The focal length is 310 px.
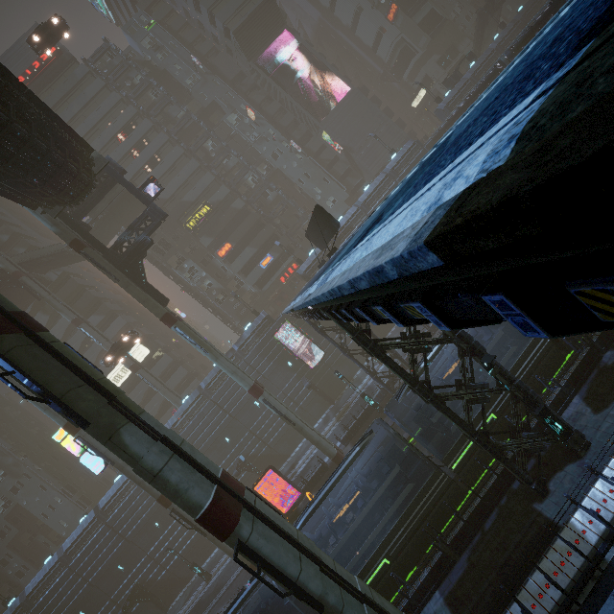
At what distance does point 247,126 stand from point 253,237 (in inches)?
766

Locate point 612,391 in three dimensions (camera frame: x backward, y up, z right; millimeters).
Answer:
(-12453, -3444, 12395)

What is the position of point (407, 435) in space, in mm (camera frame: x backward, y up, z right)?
(-22125, -9230, 7225)

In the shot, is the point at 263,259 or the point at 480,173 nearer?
the point at 480,173

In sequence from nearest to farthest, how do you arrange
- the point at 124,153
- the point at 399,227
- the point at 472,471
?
1. the point at 399,227
2. the point at 472,471
3. the point at 124,153

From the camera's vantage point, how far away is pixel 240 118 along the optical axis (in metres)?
51.0

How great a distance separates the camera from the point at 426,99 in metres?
66.6

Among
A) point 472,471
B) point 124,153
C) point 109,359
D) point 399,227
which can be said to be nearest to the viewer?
point 399,227

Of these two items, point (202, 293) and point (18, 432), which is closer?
point (202, 293)

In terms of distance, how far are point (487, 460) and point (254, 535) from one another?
38.0 ft

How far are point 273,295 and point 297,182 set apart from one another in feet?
63.2

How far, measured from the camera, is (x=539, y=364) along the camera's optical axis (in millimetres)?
15047

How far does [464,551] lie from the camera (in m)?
12.9

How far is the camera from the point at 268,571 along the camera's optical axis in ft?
30.2

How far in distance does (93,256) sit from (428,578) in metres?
28.8

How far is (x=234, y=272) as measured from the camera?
49.9m

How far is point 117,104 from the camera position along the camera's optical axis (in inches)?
1821

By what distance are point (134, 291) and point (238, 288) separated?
85.3ft

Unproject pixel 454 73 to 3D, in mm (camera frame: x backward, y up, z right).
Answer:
(-44281, 33695, 21241)

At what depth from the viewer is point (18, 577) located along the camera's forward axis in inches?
1847

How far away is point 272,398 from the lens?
25516mm

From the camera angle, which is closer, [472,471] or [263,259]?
[472,471]

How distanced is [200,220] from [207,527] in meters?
44.1
